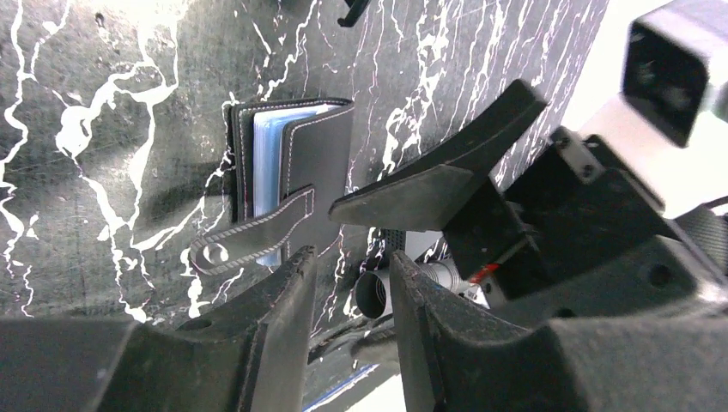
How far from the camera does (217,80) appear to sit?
0.184 metres

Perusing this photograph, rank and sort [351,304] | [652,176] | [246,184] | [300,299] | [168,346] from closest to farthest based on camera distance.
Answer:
1. [168,346]
2. [300,299]
3. [652,176]
4. [246,184]
5. [351,304]

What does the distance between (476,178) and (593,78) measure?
0.638 m

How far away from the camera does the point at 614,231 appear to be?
0.145 meters

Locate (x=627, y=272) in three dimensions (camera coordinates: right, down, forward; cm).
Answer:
(9.2, 2.1, 12.4)

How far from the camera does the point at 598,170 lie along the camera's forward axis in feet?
0.518

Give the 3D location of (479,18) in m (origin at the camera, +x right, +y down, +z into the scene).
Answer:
(0.113, -0.177, 0.341)

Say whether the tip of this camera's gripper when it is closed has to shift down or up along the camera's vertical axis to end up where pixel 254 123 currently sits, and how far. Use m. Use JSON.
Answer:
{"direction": "up", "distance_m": 0.064}

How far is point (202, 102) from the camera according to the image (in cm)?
18.2

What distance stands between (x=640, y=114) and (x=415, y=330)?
0.151m

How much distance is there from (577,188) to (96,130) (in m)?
0.208

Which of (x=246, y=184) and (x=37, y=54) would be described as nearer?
(x=37, y=54)

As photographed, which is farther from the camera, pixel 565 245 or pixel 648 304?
pixel 565 245

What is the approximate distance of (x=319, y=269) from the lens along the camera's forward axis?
0.309 meters

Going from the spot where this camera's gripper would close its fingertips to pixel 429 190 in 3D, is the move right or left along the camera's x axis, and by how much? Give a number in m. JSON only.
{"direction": "right", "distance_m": 0.042}

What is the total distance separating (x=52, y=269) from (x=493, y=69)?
41.2 centimetres

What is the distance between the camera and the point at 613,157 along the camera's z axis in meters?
0.161

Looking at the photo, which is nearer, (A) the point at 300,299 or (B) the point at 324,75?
(A) the point at 300,299

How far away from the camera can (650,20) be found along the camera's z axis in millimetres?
134

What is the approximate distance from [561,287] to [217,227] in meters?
0.178

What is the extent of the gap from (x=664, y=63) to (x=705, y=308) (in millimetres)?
88

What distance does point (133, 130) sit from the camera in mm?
165

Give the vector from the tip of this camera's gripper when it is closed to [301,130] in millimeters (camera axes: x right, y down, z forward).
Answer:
(-28, -60, 51)

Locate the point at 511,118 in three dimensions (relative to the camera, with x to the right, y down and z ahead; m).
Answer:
(0.076, -0.045, 0.183)

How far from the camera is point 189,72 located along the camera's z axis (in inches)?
6.79

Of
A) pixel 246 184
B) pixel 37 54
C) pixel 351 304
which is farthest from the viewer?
pixel 351 304

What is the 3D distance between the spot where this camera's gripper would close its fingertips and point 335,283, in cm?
19.2
